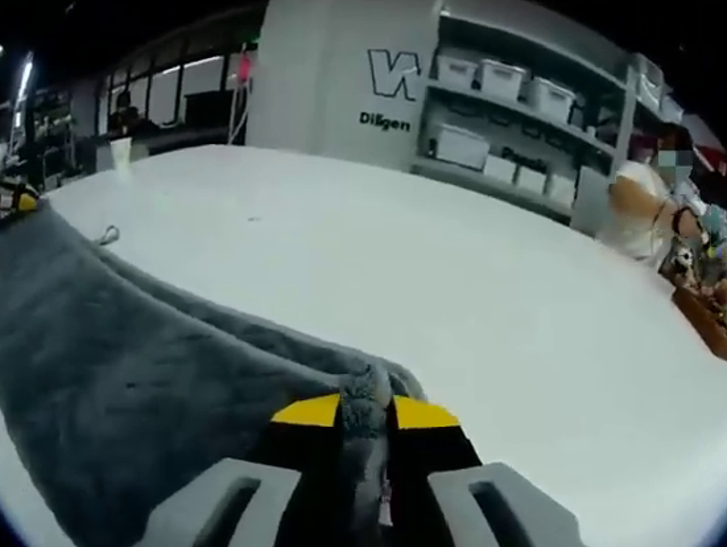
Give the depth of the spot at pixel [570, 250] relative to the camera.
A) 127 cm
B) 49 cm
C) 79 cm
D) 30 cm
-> B
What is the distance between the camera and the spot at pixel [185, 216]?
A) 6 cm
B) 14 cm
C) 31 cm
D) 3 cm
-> C
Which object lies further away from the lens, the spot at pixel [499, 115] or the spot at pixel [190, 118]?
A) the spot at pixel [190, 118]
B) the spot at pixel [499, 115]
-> A
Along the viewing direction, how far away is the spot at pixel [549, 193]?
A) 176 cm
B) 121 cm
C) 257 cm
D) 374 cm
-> A
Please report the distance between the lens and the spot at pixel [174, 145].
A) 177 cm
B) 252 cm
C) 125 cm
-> A
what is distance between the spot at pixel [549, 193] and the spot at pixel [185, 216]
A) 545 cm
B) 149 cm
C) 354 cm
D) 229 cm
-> D
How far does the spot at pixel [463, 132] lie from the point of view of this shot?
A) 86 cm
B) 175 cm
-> B
